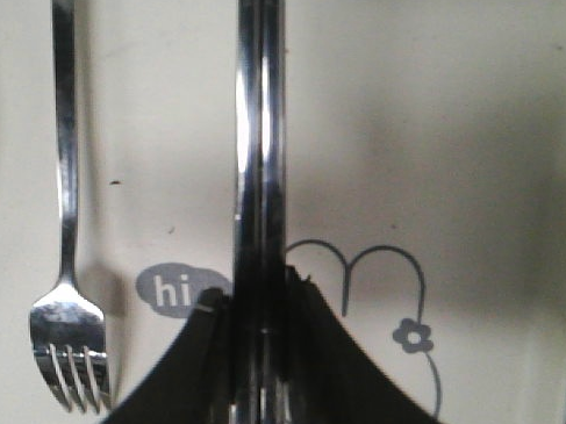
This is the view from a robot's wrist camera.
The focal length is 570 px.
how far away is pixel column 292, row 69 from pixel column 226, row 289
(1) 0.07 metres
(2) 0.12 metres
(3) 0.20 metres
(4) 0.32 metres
(1)
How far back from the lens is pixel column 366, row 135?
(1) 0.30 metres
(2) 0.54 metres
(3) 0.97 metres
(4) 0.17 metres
(4)
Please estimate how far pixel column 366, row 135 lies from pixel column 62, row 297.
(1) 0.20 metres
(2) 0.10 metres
(2)
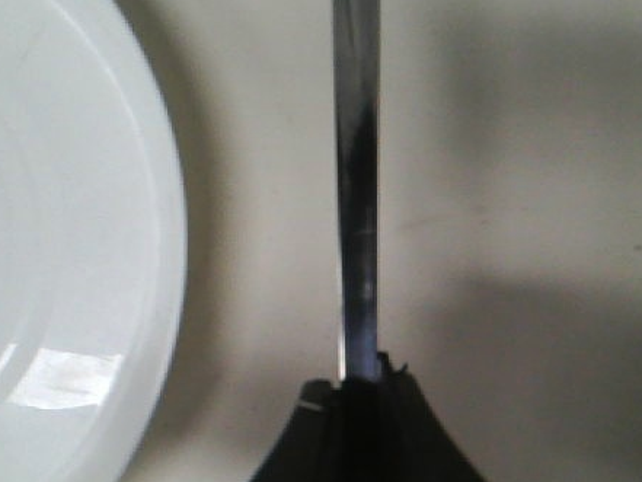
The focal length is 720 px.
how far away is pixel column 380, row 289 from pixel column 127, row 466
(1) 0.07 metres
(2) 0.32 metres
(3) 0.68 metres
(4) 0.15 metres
(1)
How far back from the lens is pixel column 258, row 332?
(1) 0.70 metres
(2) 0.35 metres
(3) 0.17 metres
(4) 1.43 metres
(3)
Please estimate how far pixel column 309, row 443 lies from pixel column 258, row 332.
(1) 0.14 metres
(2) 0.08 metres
(2)
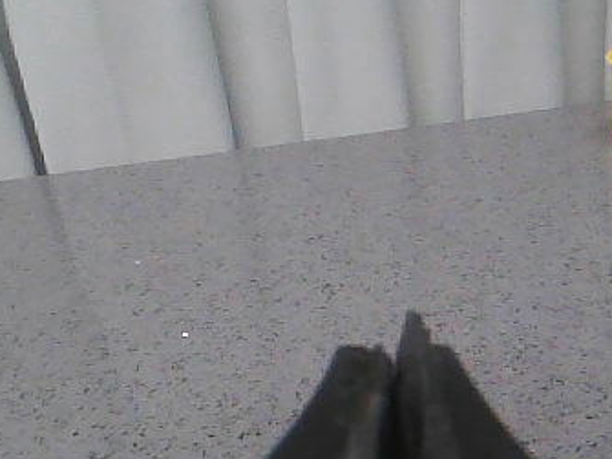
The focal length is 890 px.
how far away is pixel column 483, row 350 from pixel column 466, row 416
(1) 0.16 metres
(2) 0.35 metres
(2)
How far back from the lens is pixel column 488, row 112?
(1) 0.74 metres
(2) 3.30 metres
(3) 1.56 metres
(1)
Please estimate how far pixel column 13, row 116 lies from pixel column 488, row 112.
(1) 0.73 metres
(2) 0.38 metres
(2)
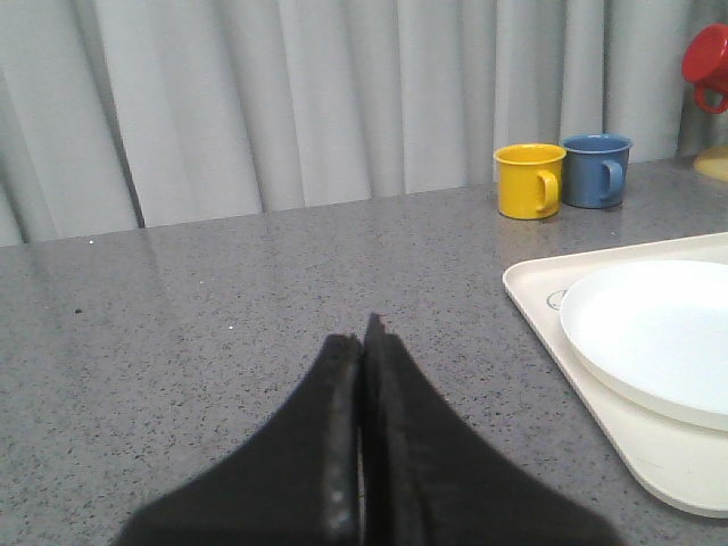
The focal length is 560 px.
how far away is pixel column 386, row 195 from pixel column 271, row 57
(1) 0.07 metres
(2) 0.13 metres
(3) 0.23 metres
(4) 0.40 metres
(3)
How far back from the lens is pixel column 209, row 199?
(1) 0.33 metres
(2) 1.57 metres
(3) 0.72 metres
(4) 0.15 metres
(3)
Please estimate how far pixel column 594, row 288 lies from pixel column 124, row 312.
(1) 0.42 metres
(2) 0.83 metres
(1)
